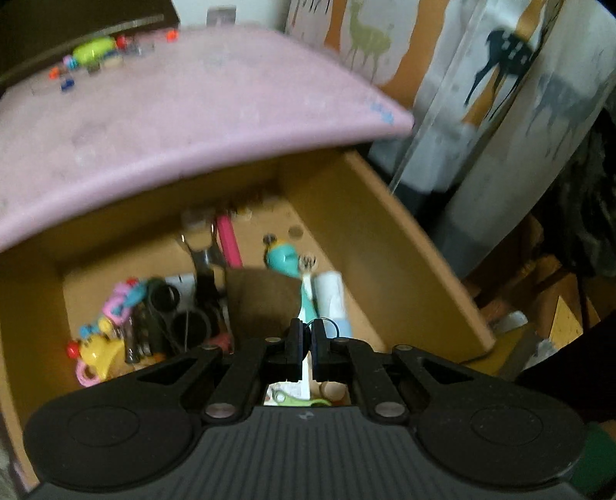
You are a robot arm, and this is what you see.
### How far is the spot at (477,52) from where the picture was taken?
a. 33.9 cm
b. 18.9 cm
b.

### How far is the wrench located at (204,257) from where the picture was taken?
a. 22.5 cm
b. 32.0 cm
b.

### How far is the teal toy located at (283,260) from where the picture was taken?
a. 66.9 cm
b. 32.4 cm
b.

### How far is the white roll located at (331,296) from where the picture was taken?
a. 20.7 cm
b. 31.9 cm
b.

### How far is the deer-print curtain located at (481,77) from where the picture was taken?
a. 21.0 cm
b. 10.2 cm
a.

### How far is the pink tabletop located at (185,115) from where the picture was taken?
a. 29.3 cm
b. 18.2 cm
b.

